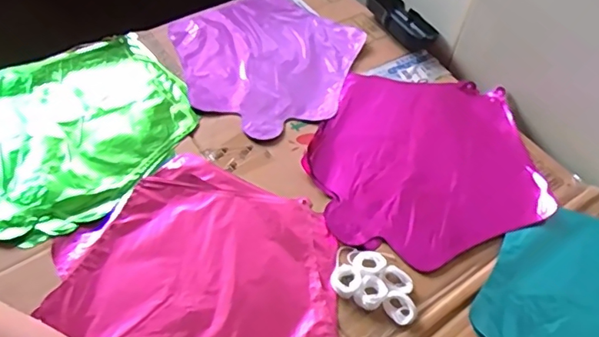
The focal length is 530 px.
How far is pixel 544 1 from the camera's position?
1.951ft

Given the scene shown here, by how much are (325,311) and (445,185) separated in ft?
0.641

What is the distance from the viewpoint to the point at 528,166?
58.4 cm

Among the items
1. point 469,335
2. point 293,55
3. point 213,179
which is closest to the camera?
point 469,335

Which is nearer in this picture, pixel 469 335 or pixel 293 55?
pixel 469 335

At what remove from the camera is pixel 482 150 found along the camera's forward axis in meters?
0.597

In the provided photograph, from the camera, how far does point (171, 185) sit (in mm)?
520

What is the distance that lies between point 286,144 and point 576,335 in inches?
12.66

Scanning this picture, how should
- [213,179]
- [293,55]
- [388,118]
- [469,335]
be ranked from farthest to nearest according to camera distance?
[293,55] → [388,118] → [213,179] → [469,335]

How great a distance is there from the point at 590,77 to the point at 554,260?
227 millimetres

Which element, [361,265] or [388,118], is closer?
[361,265]

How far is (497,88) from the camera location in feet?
2.139

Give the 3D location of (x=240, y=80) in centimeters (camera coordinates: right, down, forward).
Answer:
(-7.2, -10.6, 63.5)

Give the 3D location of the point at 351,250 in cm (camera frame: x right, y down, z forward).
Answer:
(4.8, 7.6, 49.6)

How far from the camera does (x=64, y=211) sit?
49.4 cm

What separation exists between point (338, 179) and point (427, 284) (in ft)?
0.436

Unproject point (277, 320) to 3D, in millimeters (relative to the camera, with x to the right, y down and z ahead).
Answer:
(-19, 128, 446)

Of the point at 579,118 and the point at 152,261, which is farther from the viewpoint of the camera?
the point at 579,118

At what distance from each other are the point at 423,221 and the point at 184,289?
23.8 cm

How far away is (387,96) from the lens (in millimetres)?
634

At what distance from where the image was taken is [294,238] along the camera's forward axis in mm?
496

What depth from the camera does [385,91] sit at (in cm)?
64.2

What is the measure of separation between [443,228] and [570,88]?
243 millimetres
